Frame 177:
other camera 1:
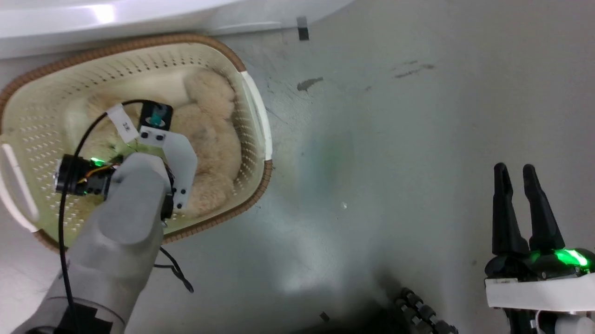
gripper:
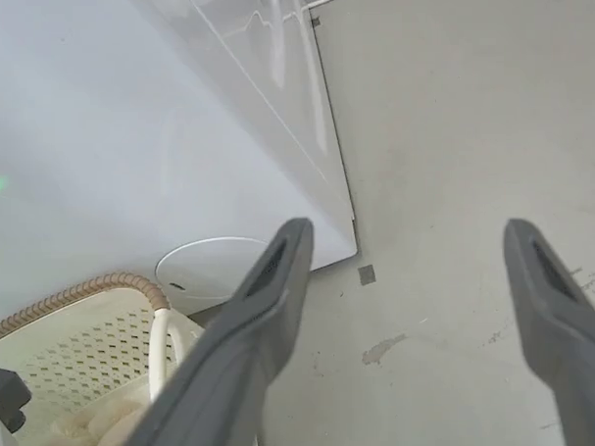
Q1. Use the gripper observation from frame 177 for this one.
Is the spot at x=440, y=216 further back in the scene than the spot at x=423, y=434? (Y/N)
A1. Y

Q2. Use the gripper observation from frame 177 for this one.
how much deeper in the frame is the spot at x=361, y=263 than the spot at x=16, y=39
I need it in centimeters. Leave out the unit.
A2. 25.2

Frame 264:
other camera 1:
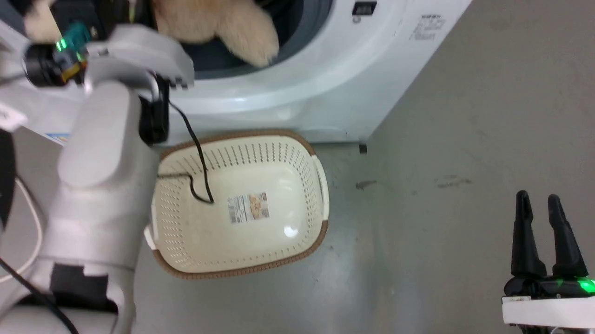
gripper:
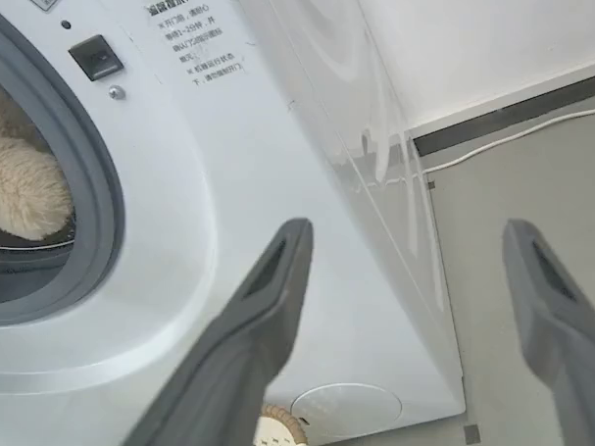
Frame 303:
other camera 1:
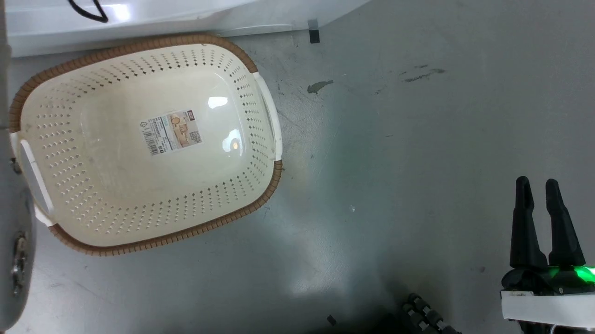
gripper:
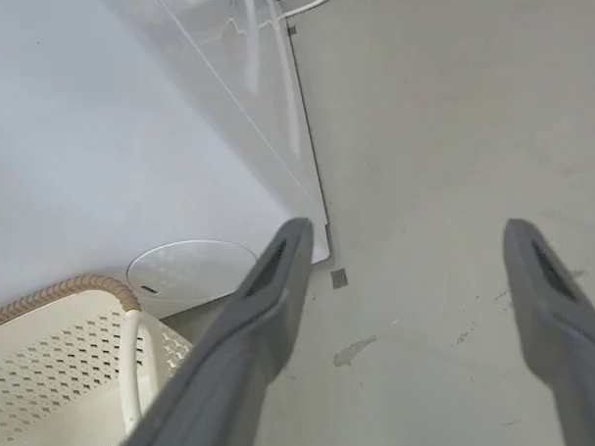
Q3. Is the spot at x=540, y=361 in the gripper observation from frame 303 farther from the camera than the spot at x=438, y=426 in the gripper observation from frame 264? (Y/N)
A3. N

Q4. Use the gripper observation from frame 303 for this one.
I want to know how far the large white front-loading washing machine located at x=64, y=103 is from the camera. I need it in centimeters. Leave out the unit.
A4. 29.9

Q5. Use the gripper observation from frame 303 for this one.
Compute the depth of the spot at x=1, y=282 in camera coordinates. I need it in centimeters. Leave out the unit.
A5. 43.9

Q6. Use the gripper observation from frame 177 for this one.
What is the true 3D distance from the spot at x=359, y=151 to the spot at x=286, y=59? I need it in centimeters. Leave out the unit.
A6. 14.5

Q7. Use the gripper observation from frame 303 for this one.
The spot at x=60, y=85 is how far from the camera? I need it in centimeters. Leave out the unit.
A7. 29.0

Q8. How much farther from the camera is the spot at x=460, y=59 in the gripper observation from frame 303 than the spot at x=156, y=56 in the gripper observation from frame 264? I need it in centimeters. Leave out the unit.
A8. 31.8

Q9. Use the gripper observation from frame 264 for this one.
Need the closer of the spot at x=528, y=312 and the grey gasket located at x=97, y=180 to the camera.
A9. spot at x=528, y=312

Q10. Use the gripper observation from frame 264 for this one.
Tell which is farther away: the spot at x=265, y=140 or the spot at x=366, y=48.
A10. spot at x=366, y=48

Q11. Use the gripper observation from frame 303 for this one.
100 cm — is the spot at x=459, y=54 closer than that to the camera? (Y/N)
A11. Y

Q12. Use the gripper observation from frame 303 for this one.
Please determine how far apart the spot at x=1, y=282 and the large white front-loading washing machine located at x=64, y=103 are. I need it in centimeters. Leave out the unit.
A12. 21.1

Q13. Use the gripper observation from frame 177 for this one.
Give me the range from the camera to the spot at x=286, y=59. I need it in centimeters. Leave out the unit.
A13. 49.8

